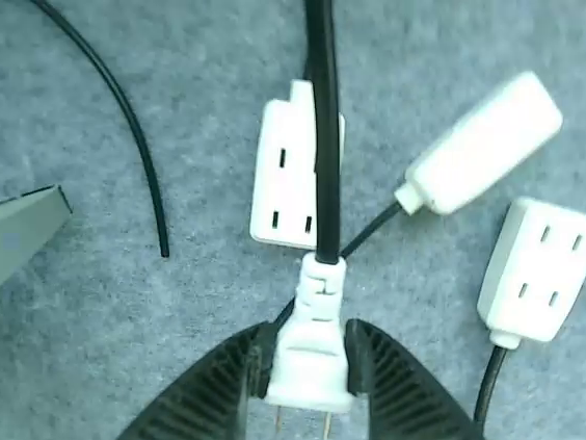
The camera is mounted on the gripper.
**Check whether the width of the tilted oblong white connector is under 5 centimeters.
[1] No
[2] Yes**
[2] Yes

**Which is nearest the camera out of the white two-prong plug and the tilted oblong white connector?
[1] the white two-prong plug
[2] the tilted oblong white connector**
[1] the white two-prong plug

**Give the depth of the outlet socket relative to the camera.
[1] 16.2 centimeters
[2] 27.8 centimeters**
[1] 16.2 centimeters

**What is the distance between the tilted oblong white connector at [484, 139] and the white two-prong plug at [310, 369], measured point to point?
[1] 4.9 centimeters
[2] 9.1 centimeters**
[2] 9.1 centimeters

